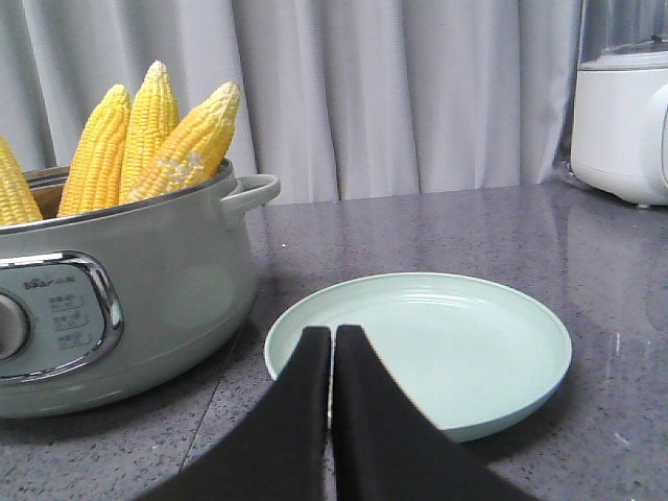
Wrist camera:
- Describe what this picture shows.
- A grey cooker holding ears of corn stands beside a pale green plate on a dark countertop, with part of a white appliance behind on the right.
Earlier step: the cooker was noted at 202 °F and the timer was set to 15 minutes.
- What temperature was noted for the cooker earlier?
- 202 °F
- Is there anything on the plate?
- No, the plate is empty.
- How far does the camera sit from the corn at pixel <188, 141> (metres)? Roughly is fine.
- 0.40 m
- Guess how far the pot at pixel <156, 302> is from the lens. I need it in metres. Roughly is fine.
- 0.32 m
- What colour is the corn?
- The corn is yellow.
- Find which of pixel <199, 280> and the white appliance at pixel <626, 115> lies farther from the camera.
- the white appliance at pixel <626, 115>
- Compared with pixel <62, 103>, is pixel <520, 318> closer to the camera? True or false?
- true
